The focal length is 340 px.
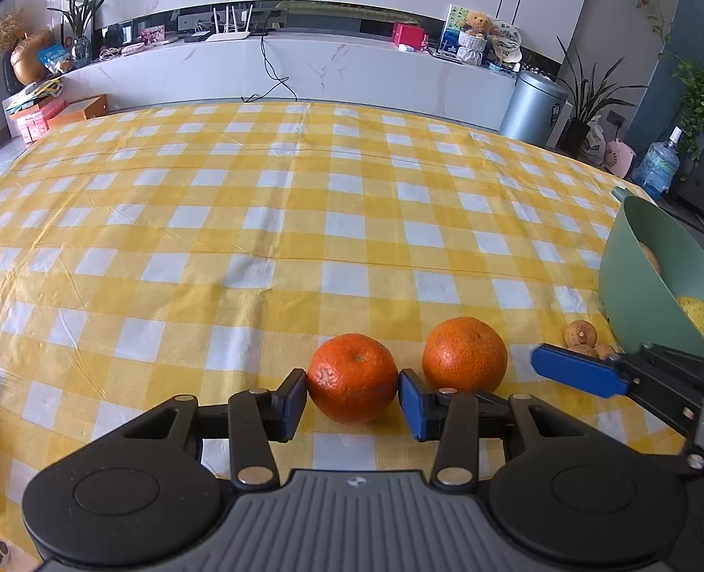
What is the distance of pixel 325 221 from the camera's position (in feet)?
0.849

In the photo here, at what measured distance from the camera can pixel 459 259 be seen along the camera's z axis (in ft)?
0.831

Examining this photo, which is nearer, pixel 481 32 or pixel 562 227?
pixel 562 227

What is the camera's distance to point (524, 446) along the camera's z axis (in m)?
0.066

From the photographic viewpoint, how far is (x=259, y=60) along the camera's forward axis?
125.8 cm

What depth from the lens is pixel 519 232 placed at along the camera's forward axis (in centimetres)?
28.9

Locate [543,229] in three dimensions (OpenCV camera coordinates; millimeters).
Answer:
(194, -59, 302)

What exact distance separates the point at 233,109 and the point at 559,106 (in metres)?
1.477

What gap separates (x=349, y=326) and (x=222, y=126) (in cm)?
30.2

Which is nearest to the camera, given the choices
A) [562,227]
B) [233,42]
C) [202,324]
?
[202,324]

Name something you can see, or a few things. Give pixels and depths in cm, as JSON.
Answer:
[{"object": "tablecloth", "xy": [309, 197], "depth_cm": 27.6}, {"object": "green bowl", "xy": [636, 283], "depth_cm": 18.0}]

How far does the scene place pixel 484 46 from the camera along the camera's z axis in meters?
1.317

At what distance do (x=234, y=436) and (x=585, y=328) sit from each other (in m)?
0.233

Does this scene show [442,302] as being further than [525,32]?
No

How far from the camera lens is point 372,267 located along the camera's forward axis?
0.234 m

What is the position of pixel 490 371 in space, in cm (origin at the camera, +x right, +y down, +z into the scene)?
(6.9, 4.3, 15.7)

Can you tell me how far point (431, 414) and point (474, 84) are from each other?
172.6 centimetres

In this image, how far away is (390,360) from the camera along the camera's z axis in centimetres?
14.5
